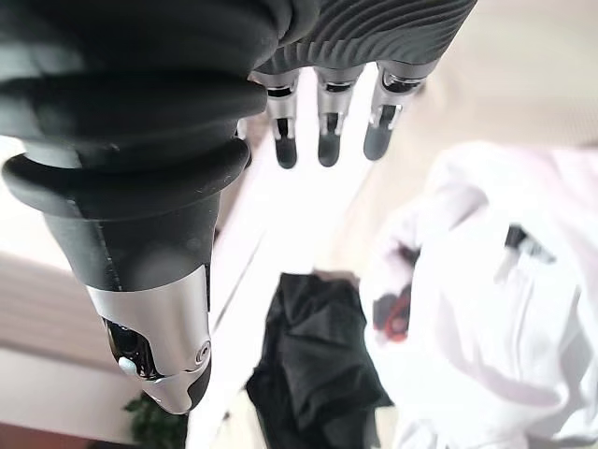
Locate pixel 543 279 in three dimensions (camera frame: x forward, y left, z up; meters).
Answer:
(0.181, -0.157, -0.025)

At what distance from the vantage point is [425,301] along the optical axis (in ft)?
0.761

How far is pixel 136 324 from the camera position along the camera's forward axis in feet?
0.235

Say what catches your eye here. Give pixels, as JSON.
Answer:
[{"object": "white garment", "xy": [486, 309]}]

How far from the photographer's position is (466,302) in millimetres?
213

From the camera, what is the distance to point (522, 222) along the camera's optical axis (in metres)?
0.187

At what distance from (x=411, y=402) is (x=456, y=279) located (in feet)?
0.386

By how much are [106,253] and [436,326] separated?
229 millimetres

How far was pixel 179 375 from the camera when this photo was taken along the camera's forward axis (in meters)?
0.085

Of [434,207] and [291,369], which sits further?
[291,369]

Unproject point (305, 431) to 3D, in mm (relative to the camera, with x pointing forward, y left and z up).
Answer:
(348, -23, -226)

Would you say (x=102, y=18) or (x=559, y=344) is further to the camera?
(x=559, y=344)

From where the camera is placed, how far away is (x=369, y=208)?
48.6 centimetres

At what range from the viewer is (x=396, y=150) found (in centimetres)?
48.3

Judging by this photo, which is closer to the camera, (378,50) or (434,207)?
(378,50)

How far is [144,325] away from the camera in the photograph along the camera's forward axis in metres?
0.072

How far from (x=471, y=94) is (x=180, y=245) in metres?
0.455

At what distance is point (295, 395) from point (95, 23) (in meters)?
0.405
